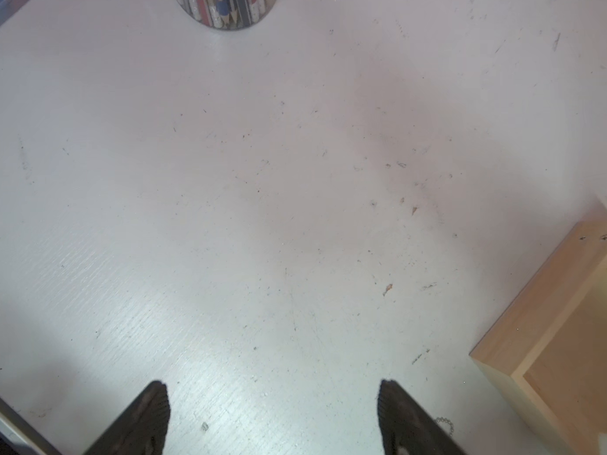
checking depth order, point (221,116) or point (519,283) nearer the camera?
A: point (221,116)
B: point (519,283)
A
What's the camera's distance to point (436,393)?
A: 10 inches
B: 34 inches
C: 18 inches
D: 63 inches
A
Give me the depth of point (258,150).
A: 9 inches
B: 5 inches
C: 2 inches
A
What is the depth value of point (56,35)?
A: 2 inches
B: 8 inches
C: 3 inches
B
